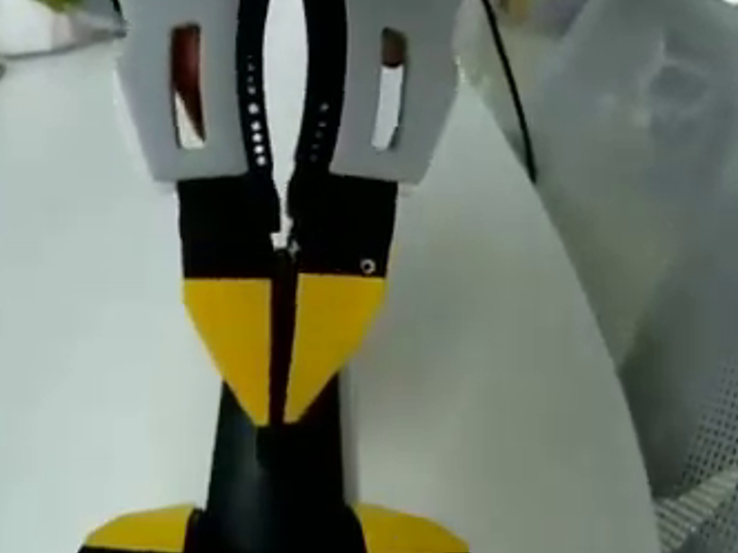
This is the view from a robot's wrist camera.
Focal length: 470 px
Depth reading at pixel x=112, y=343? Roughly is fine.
16 centimetres

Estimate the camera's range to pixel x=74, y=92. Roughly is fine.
37 centimetres

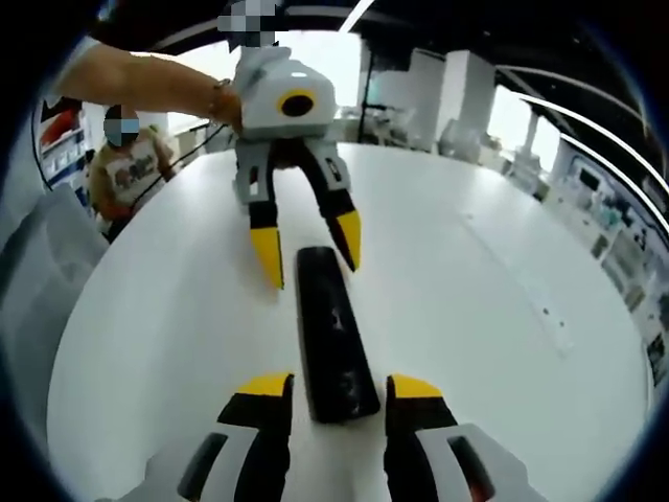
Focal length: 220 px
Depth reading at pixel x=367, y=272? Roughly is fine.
21 centimetres

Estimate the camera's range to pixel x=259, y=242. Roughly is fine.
16 centimetres

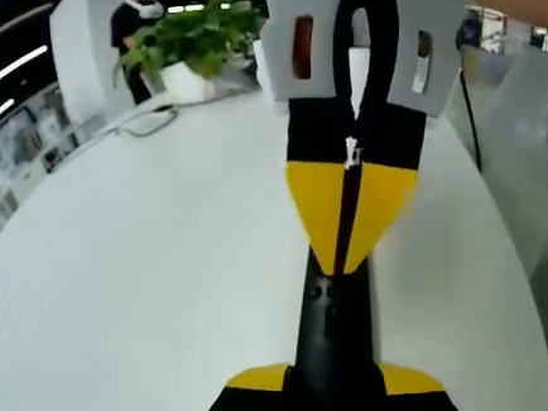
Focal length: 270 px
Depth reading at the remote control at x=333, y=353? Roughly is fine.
11 centimetres

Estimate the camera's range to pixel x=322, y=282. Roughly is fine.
14 centimetres

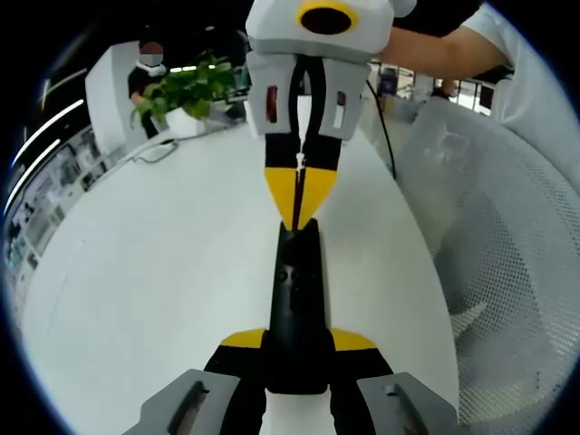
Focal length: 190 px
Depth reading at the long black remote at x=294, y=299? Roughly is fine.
13 centimetres

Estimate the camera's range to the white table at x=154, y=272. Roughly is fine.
16 centimetres

